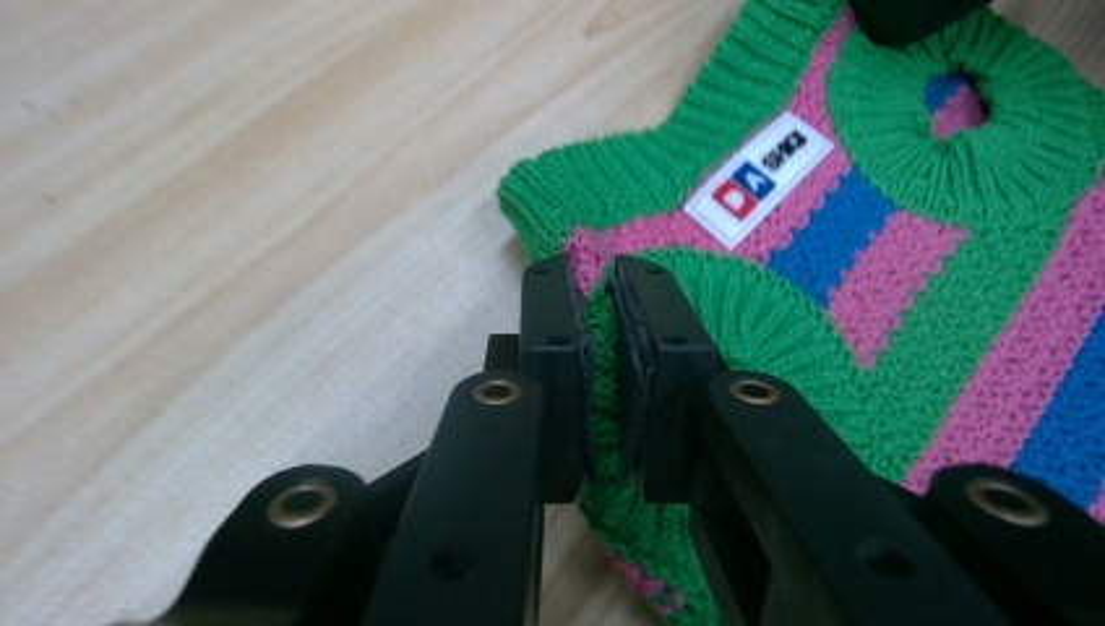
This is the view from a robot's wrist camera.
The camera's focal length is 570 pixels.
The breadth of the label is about 1.4cm.
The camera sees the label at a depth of 11.8cm.
